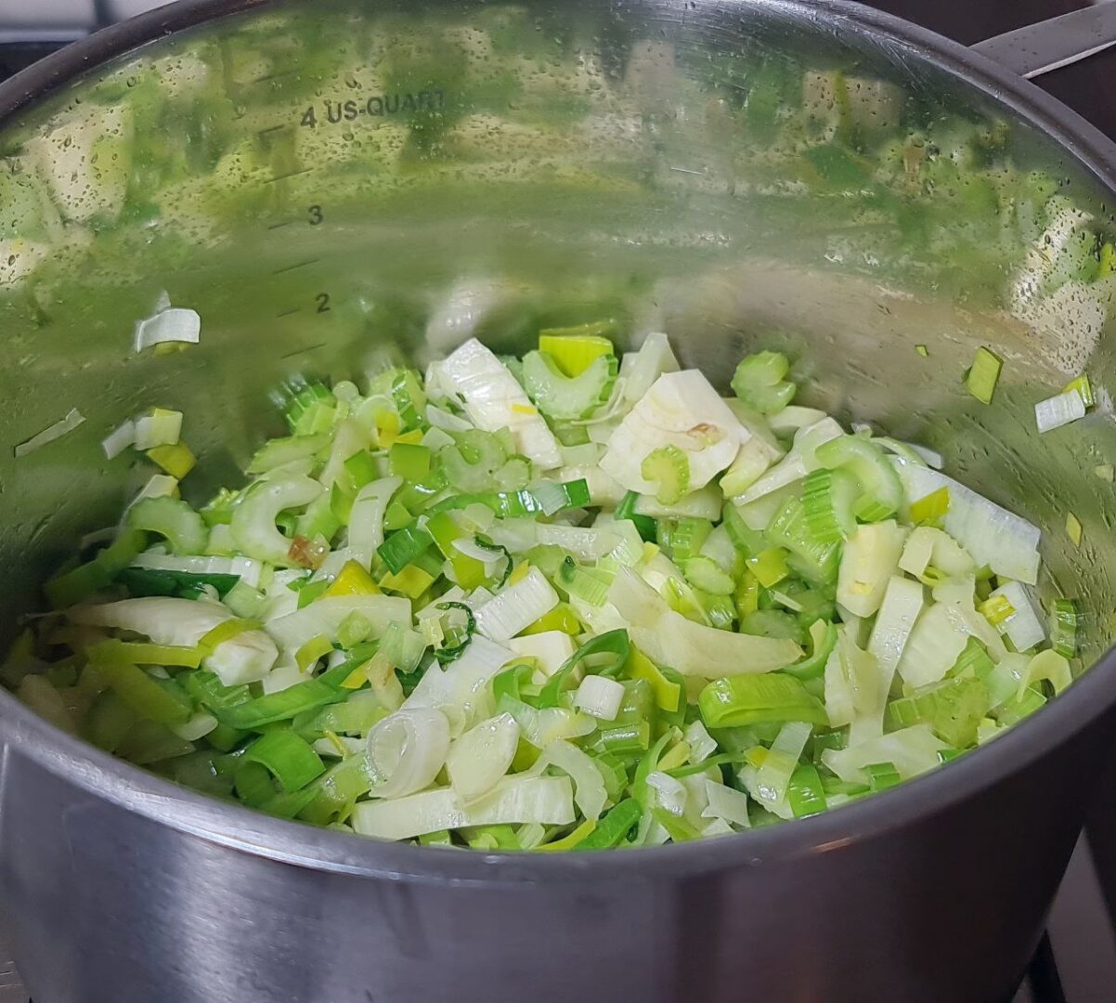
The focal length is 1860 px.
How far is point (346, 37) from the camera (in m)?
0.37
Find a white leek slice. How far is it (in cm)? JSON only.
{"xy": [484, 813], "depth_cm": 34.5}
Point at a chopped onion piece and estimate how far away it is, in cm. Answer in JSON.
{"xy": [50, 433], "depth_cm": 37.8}
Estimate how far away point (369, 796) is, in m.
0.36
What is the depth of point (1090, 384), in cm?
35.4
